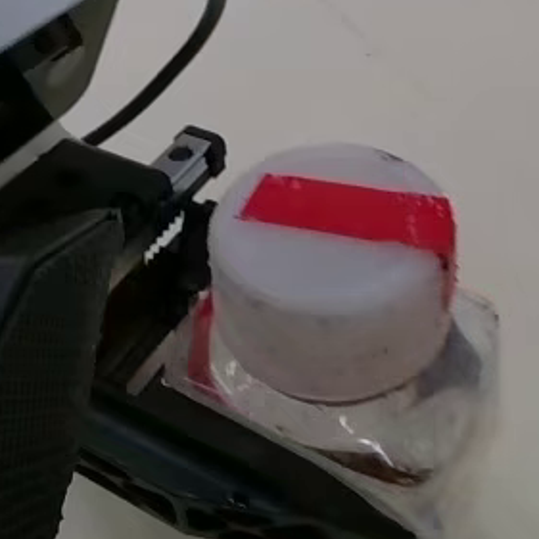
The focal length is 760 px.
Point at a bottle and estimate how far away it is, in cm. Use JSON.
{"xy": [334, 334], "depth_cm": 10.3}
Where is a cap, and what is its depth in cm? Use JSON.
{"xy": [334, 236], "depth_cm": 10.8}
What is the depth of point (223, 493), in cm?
12.2
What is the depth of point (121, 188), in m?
0.17
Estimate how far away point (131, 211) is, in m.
0.16
